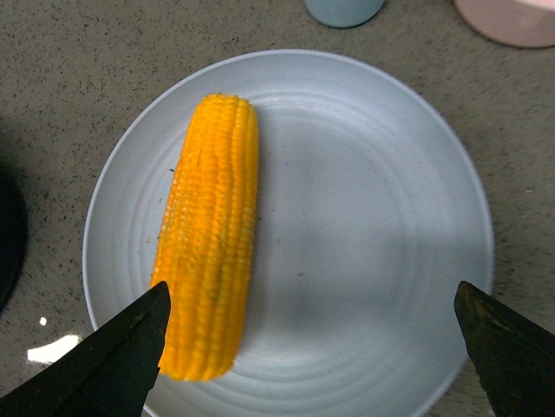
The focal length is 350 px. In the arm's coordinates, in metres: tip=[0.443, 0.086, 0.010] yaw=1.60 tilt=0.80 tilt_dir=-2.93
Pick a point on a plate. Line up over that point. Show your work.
Plate: pixel (375, 221)
Going straight down, the gripper lands at: (323, 298)
Error right in the image ≈ 0.030 m
Error up in the image ≈ 0.043 m
Image right, in the arm's axes = (cos(yaw), sin(yaw)) = (cos(1.60), sin(1.60)) = (-0.029, 1.000)
Image up, in the arm's axes = (-sin(yaw), cos(yaw)) = (-1.000, -0.029)
Move = error right * image right + error up * image up = 0.030 * (-0.029, 1.000) + 0.043 * (-1.000, -0.029) = (-0.044, 0.029) m
Target = tip + move = (0.443, 0.086) + (-0.044, 0.029) = (0.399, 0.115) m
Distance to move = sqrt((-0.044)^2 + 0.029^2) = 0.053 m
Lined up to begin with (within 0.02 m)? 0.053 >= 0.02, so no
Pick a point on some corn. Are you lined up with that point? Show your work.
Corn: pixel (206, 232)
Going straight down, the gripper lands at: (323, 298)
Error right in the image ≈ -0.055 m
Error up in the image ≈ 0.031 m
Image right, in the arm's axes = (cos(yaw), sin(yaw)) = (cos(1.60), sin(1.60)) = (-0.029, 1.000)
Image up, in the arm's axes = (-sin(yaw), cos(yaw)) = (-1.000, -0.029)
Move = error right * image right + error up * image up = -0.055 * (-0.029, 1.000) + 0.031 * (-1.000, -0.029) = (-0.029, -0.056) m
Target = tip + move = (0.443, 0.086) + (-0.029, -0.056) = (0.414, 0.030) m
Distance to move = sqrt((-0.029)^2 + (-0.056)^2) = 0.063 m
Lined up (within 0.02 m)? 0.063 >= 0.02, so no
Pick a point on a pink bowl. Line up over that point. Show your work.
Pink bowl: pixel (506, 25)
Going straight down, the gripper lands at: (323, 298)
Error right in the image ≈ 0.111 m
Error up in the image ≈ 0.155 m
Image right, in the arm's axes = (cos(yaw), sin(yaw)) = (cos(1.60), sin(1.60)) = (-0.029, 1.000)
Image up, in the arm's axes = (-sin(yaw), cos(yaw)) = (-1.000, -0.029)
Move = error right * image right + error up * image up = 0.111 * (-0.029, 1.000) + 0.155 * (-1.000, -0.029) = (-0.158, 0.107) m
Target = tip + move = (0.443, 0.086) + (-0.158, 0.107) = (0.285, 0.193) m
Distance to move = sqrt((-0.158)^2 + 0.107^2) = 0.191 m
Lined up to begin with (within 0.02 m)? 0.191 >= 0.02, so no
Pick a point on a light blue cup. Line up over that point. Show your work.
Light blue cup: pixel (336, 13)
Going straight down, the gripper lands at: (323, 298)
Error right in the image ≈ 0.013 m
Error up in the image ≈ 0.177 m
Image right, in the arm's axes = (cos(yaw), sin(yaw)) = (cos(1.60), sin(1.60)) = (-0.029, 1.000)
Image up, in the arm's axes = (-sin(yaw), cos(yaw)) = (-1.000, -0.029)
Move = error right * image right + error up * image up = 0.013 * (-0.029, 1.000) + 0.177 * (-1.000, -0.029) = (-0.177, 0.008) m
Target = tip + move = (0.443, 0.086) + (-0.177, 0.008) = (0.266, 0.094) m
Distance to move = sqrt((-0.177)^2 + 0.008^2) = 0.177 m
Lined up to begin with (within 0.02 m)? 0.177 >= 0.02, so no
